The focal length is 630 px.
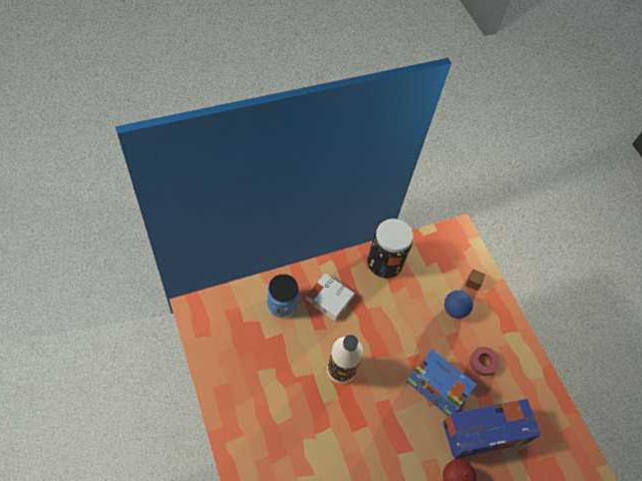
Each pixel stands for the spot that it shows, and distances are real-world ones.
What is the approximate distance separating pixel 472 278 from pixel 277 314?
0.47m

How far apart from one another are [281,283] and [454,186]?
1305 millimetres

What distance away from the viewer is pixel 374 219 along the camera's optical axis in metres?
2.05

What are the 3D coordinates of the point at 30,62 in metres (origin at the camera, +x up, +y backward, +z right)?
(0.729, -2.608, -1.189)

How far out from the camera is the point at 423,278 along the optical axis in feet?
4.92

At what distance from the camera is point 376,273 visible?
4.845ft

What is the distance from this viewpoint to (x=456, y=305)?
1.40m

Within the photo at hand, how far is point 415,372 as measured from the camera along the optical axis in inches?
51.30

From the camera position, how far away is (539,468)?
1.29 metres

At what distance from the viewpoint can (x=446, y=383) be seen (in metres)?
1.30

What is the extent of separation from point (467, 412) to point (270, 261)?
936mm

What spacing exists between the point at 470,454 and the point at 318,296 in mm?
466

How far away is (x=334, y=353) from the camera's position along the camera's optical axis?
1.26 meters

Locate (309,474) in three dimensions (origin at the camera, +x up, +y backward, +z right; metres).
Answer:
(-0.468, -1.252, -0.023)

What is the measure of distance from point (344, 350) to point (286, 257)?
0.84m

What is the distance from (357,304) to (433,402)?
0.915 ft

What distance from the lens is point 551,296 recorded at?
225.0 cm

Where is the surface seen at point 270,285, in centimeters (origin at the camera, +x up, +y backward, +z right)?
(-9.6, -135.2, -10.9)

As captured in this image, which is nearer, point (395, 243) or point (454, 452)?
point (454, 452)
